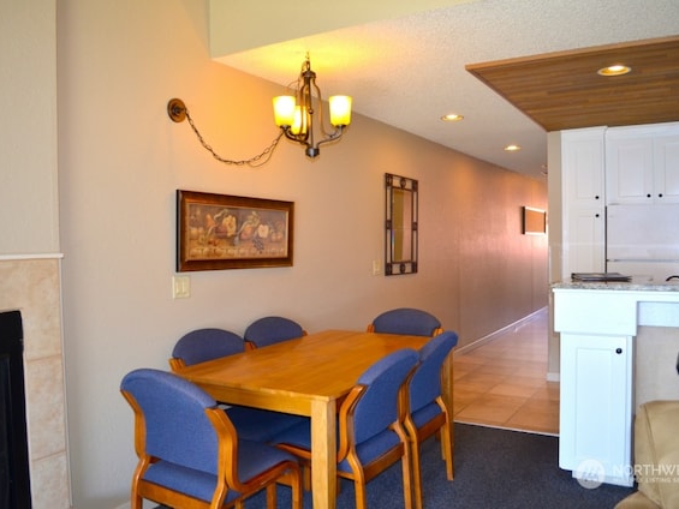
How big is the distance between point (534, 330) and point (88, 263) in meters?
7.25

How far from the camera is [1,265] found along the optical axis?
7.01ft

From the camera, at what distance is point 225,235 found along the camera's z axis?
3318mm

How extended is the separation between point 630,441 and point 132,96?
3037mm

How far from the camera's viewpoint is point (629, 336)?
9.85 feet

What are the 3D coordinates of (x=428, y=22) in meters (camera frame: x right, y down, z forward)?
(0.41, -1.09, 2.74)

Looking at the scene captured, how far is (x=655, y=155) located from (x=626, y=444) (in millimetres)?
3044

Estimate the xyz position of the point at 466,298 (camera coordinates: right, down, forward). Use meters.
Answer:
(1.49, 0.51, 6.89)

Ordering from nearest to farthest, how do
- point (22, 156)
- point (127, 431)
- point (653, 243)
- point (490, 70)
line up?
1. point (22, 156)
2. point (127, 431)
3. point (490, 70)
4. point (653, 243)

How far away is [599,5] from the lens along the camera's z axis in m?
2.56

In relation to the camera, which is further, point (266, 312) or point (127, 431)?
point (266, 312)

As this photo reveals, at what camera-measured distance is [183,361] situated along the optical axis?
2.89m

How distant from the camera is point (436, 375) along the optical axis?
9.88 feet

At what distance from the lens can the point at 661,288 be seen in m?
2.92

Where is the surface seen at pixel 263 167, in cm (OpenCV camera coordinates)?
(-48, -55, 369)

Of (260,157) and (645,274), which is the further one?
(645,274)

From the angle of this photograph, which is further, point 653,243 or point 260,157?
point 653,243

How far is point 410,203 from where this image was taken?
5563mm

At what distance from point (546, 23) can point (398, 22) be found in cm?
70

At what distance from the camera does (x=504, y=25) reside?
2.78 m

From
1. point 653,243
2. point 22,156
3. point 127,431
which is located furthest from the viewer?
point 653,243

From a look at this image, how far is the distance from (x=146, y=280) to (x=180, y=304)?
0.27 meters

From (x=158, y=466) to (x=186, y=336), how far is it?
0.87 m
